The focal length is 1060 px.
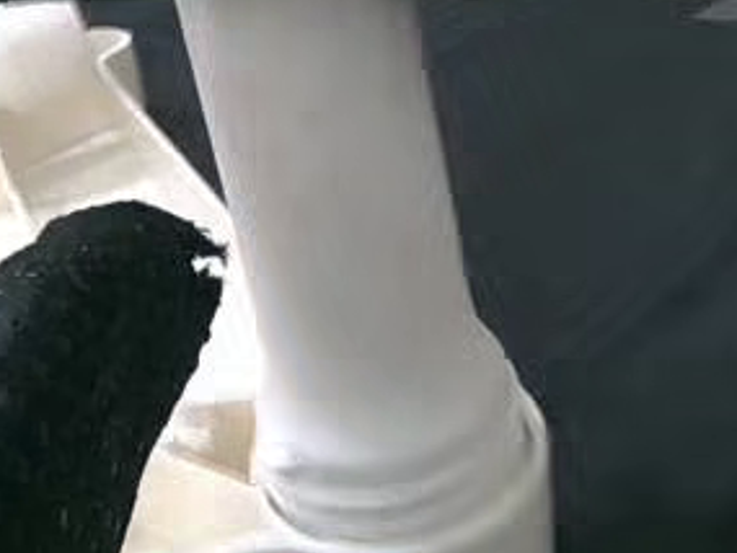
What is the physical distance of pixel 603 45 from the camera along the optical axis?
1.483 ft

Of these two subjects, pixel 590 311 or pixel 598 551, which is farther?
pixel 590 311

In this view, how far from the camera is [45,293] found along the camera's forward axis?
78 mm

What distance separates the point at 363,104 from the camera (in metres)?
0.154

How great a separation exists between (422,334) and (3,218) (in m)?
0.256

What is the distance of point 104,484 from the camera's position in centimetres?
8.2

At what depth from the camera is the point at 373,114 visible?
15.6 centimetres

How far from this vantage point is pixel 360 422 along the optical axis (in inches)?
7.25

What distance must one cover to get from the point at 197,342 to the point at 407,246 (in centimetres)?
7.3

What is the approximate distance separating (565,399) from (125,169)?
0.693ft

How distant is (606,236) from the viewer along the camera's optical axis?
1.053 feet

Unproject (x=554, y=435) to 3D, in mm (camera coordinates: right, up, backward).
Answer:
(43, -37, -249)

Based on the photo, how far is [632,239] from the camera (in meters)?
0.317

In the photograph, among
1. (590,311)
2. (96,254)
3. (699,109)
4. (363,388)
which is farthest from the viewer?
(699,109)

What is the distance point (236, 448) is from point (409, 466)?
0.208 ft

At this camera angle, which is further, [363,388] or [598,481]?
[598,481]

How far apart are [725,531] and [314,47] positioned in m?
0.137

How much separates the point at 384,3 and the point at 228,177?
1.56 inches

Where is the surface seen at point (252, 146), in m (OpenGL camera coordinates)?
(-0.018, 0.020, -0.159)

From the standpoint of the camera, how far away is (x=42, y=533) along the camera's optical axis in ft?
0.236

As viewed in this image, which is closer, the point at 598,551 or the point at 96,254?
the point at 96,254

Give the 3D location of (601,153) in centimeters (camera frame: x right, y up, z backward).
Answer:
(8.1, 4.3, -36.7)

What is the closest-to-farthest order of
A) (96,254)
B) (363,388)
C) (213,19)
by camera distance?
1. (96,254)
2. (213,19)
3. (363,388)
